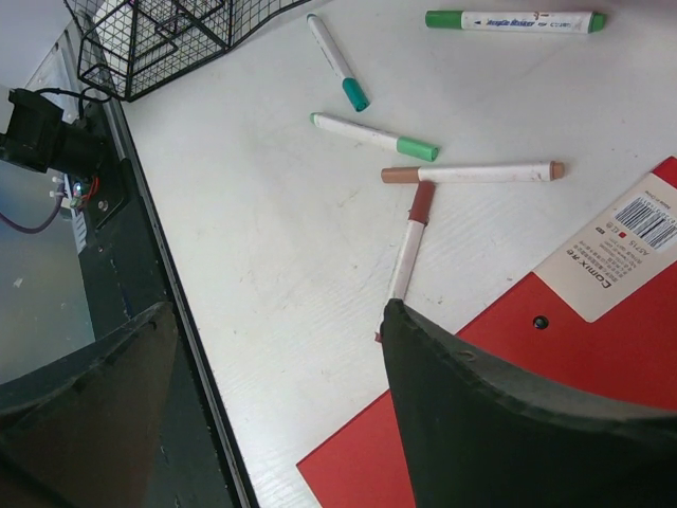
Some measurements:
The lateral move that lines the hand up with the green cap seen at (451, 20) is 5 in to the right.
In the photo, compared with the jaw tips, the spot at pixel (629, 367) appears lower.
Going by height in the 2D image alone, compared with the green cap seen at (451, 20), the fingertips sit lower.
